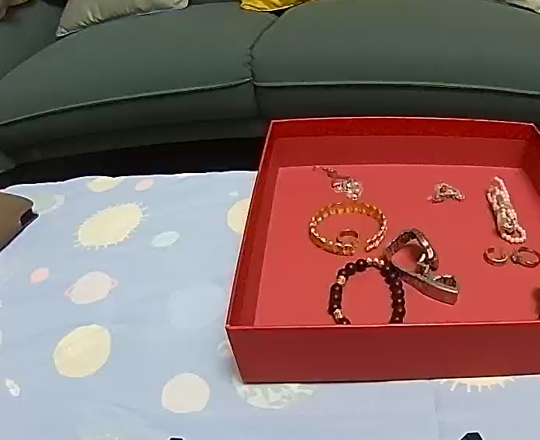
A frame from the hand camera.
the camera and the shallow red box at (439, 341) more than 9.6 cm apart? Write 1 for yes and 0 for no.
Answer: 1
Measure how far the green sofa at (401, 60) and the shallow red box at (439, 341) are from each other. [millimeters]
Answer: 726
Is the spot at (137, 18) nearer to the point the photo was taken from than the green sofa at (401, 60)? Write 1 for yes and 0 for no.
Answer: 0
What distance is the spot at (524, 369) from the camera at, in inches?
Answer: 9.2
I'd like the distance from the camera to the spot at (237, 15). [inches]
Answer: 42.1
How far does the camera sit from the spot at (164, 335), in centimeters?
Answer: 30.3
